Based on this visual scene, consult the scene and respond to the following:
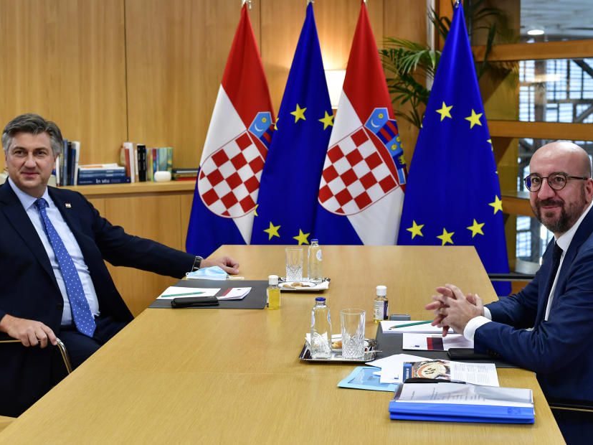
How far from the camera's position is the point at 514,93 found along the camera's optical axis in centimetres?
489

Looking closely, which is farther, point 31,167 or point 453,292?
point 31,167

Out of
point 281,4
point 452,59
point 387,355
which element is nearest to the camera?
point 387,355

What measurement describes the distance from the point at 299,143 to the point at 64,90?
174 cm

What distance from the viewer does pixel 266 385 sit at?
1664 mm

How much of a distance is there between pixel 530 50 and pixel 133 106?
2820 millimetres

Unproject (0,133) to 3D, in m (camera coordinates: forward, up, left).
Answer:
(4.81, 0.61, 2.03)

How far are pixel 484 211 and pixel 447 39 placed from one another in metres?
1.10

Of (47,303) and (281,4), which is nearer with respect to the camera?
(47,303)

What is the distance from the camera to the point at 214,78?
5327mm

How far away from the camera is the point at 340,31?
5.40 m

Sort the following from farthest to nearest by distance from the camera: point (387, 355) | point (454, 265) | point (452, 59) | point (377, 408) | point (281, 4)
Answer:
point (281, 4) → point (452, 59) → point (454, 265) → point (387, 355) → point (377, 408)

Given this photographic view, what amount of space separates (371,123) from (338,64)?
1.07 m

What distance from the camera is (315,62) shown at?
15.0 ft

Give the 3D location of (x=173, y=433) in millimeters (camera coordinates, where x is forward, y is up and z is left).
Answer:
(1408, -422, 245)

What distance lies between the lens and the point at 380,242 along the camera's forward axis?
4489 mm

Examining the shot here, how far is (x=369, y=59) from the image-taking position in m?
4.52

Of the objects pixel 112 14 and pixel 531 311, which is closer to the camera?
pixel 531 311

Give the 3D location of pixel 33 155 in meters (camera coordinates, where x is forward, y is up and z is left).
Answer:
(2.72, 0.26, 1.02)

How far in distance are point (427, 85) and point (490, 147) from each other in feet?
4.03

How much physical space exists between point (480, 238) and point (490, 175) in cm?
39

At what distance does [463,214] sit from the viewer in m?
4.28

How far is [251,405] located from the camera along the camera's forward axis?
155 centimetres
